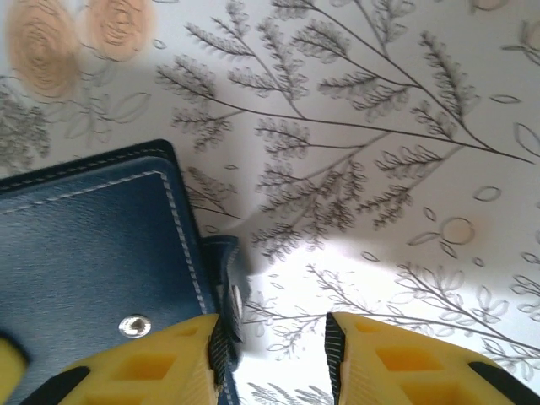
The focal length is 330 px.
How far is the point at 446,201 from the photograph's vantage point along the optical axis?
0.099 metres

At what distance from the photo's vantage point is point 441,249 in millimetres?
104

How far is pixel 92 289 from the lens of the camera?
0.096 meters

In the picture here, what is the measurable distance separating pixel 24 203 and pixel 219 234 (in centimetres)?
6.4

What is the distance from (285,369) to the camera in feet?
0.453

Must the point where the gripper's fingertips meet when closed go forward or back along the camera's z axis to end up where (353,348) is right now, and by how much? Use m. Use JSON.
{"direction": "back", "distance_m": 0.024}

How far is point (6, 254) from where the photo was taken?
87mm

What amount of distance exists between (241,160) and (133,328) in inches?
2.60

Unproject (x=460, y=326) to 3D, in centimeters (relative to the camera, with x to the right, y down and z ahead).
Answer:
(6.2, 4.1, 10.8)

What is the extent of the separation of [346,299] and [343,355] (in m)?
0.045

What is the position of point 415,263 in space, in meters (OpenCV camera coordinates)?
(0.047, 0.020, 0.108)

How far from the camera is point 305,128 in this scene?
0.354ft

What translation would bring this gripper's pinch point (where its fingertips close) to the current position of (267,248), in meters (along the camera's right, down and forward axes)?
(-0.003, -0.018, 0.032)

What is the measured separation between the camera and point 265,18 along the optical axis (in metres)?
0.103

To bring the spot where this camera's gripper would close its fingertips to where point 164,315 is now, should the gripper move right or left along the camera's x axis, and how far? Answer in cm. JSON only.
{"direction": "left", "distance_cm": 3.5}

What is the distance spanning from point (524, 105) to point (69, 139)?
0.548ft

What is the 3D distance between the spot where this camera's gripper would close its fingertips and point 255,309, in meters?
0.043

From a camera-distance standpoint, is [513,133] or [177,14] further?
[177,14]

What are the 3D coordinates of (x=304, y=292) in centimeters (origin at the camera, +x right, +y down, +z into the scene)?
(1.2, 3.4, 12.5)

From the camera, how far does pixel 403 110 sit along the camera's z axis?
0.097 meters

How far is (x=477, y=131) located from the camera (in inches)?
3.61

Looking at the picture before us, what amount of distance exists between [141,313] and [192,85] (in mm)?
79

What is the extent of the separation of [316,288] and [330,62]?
78 millimetres

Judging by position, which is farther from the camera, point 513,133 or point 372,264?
point 372,264
